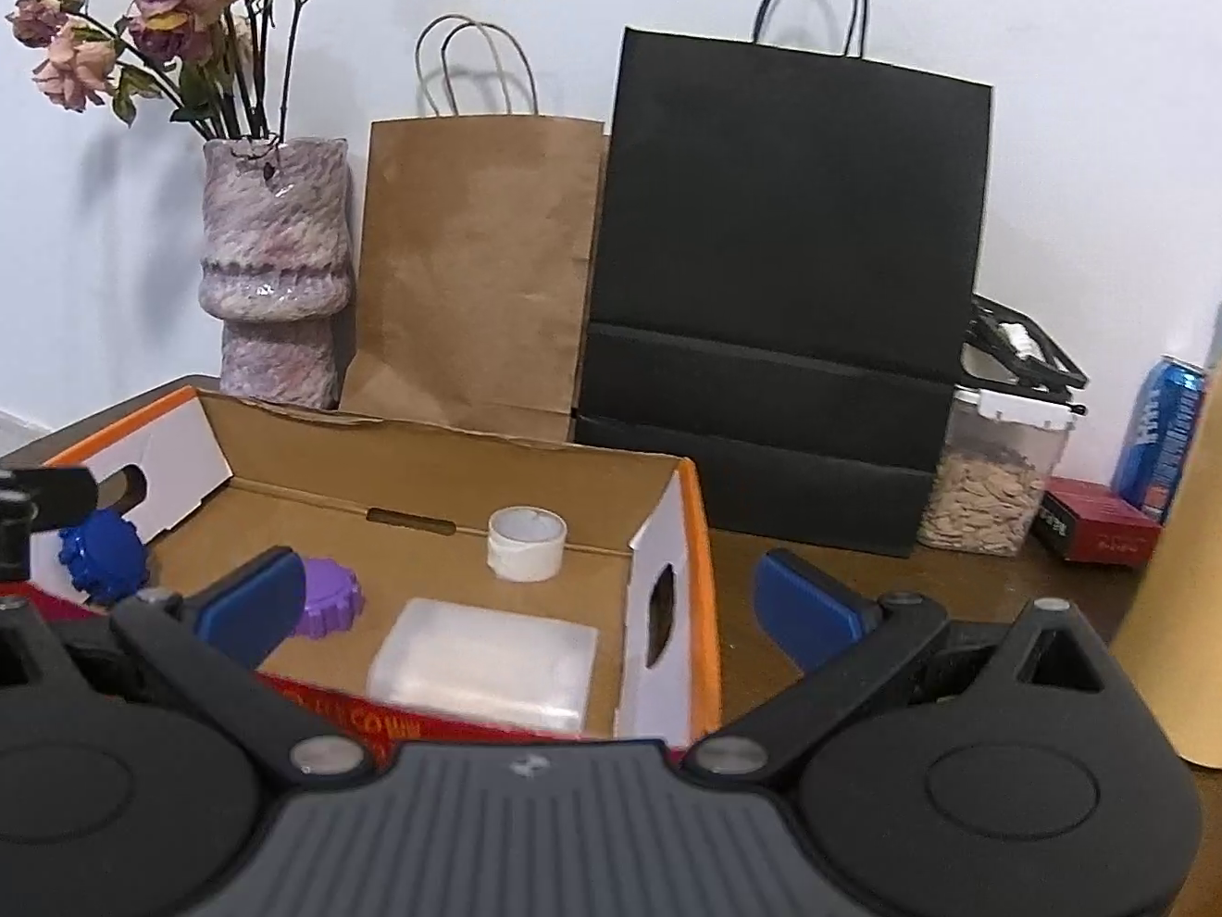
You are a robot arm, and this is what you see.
The red cardboard box at (1083, 522) appears at a camera distance of thirty-nine centimetres.
For the white tape roll at (528, 539), the width is four centimetres.
